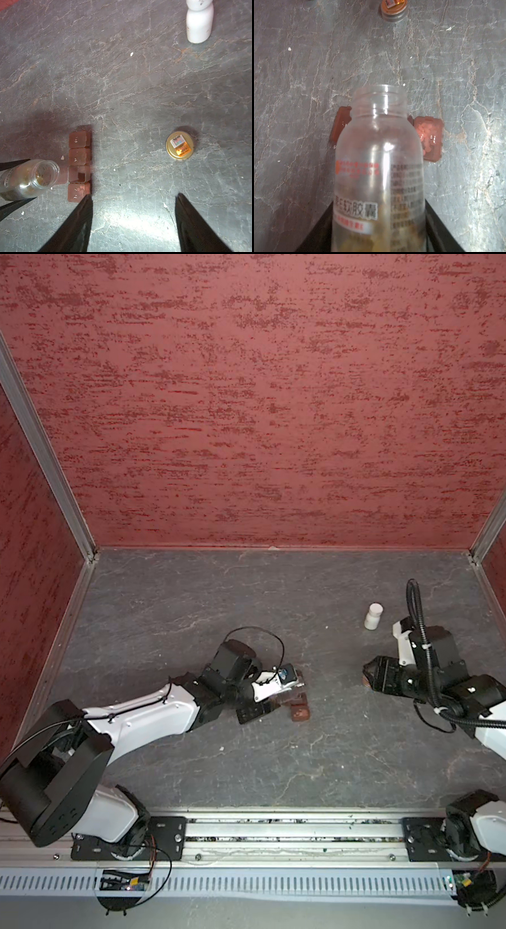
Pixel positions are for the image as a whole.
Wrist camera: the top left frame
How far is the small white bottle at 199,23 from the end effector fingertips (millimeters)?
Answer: The small white bottle at 199,23 sits 216 mm from the gripper's fingertips.
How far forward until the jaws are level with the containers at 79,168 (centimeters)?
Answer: Along the gripper's pointing direction, the containers at 79,168 lies ahead of the fingertips by 12.8 cm.
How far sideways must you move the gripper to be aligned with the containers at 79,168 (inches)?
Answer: The arm's lateral step to align the jaws with the containers at 79,168 is 3.6 in left.
